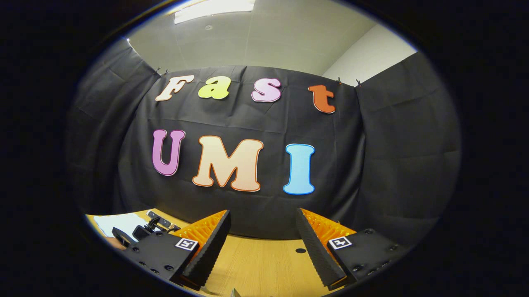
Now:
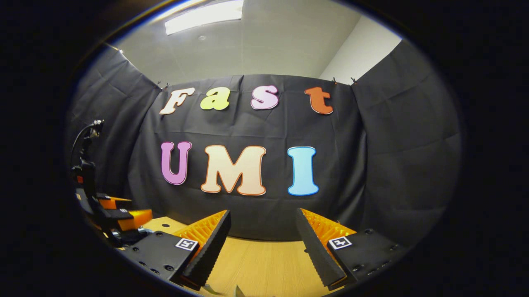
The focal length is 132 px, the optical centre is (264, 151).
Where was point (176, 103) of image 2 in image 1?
[173, 90]
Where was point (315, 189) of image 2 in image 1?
[311, 188]
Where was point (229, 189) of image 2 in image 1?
[222, 184]
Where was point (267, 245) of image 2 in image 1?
[258, 243]
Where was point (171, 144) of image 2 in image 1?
[164, 132]
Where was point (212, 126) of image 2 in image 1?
[208, 116]
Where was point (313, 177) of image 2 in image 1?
[310, 176]
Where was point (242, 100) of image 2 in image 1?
[243, 91]
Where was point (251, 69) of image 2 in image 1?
[254, 61]
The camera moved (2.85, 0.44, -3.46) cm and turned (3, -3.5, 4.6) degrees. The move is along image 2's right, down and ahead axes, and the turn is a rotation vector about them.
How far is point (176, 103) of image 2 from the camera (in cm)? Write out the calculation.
In image 1: (173, 90)
Lens distortion: too large to triangulate
Estimated depth: about 86.5 cm
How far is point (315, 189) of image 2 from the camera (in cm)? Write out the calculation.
In image 1: (311, 188)
Lens distortion: too large to triangulate
Estimated depth: about 67.2 cm
